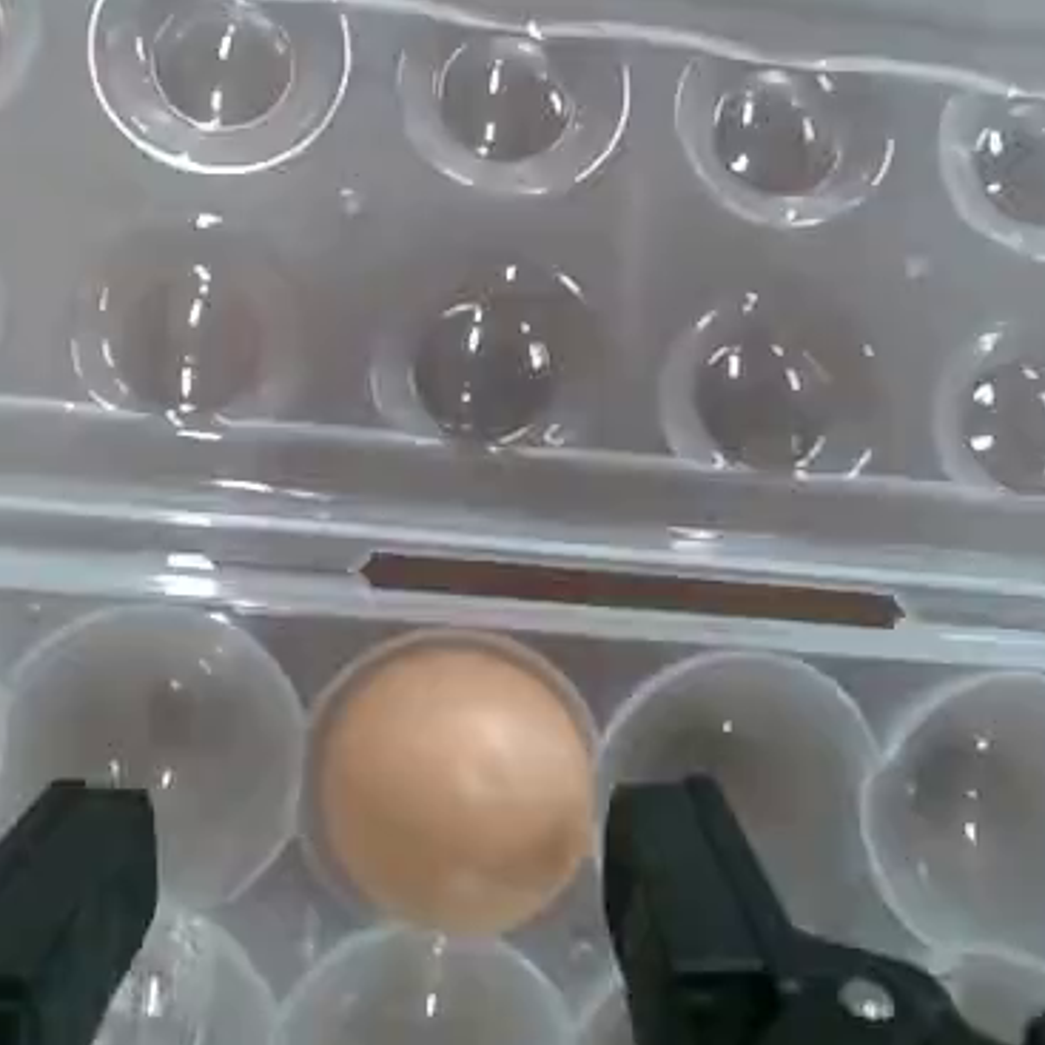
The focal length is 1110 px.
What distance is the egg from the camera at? 161 millimeters from the camera.
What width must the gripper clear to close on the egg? Maybe 42 millimeters.
